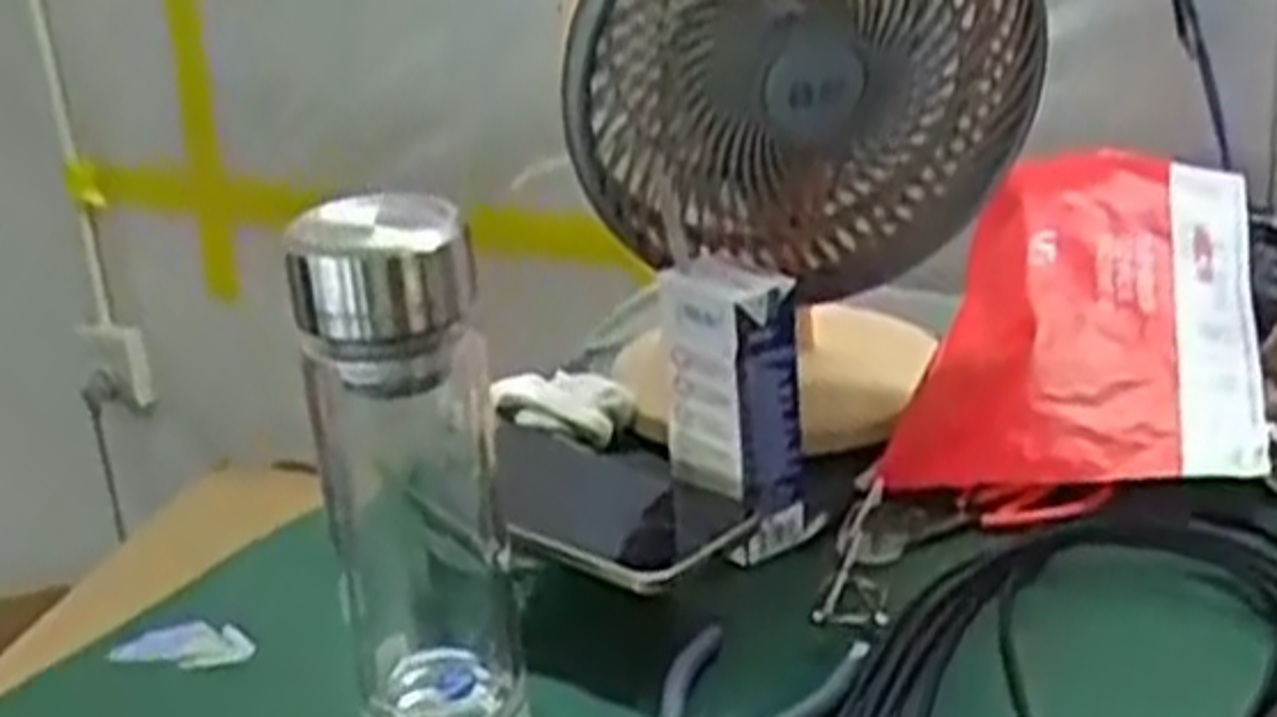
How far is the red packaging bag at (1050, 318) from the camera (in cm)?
87.6
